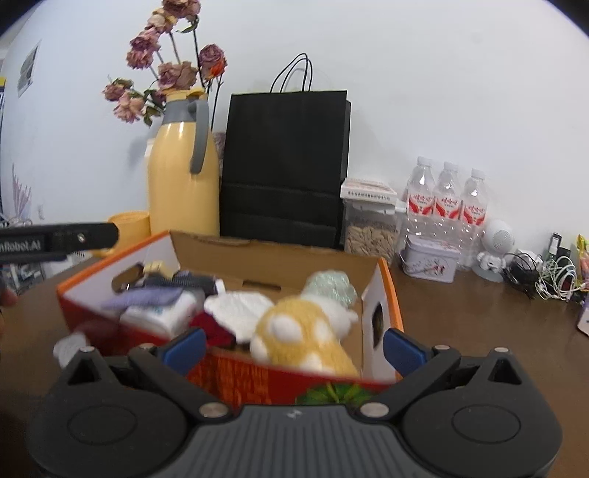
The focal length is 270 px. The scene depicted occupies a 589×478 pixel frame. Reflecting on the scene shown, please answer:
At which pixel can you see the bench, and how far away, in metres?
[471,324], 0.336 metres

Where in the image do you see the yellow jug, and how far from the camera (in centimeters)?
[182,176], 42.1 centimeters

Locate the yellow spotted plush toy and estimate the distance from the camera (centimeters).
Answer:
(298,338), 19.0 centimeters

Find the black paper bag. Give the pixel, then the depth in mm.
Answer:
(285,165), 511 mm

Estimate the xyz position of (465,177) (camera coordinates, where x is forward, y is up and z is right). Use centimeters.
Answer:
(50.5, 19.8, 38.2)

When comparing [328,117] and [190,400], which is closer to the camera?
[190,400]

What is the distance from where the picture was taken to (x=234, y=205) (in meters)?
0.57

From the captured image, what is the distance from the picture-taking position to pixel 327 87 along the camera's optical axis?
523 mm

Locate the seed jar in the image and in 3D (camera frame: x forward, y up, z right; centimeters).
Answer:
(370, 228), at (48.7, 6.8, 13.7)

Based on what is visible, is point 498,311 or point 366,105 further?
point 366,105

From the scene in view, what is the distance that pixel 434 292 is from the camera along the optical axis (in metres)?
0.43

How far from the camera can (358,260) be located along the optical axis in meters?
0.36

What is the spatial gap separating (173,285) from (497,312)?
1.601 ft

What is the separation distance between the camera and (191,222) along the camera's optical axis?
18.01 inches

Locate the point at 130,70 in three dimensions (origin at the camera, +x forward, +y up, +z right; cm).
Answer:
(61.9, 66.1, -56.0)

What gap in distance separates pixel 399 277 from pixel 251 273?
269 millimetres

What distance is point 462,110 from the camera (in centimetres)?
45.2

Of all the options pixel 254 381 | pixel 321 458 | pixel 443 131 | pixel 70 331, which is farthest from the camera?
pixel 443 131

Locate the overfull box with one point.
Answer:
(372, 290)

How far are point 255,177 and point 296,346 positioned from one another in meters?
0.43

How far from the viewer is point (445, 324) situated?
33.8 centimetres

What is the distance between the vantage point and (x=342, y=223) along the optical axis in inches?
20.95

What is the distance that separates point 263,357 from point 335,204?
1.206 feet
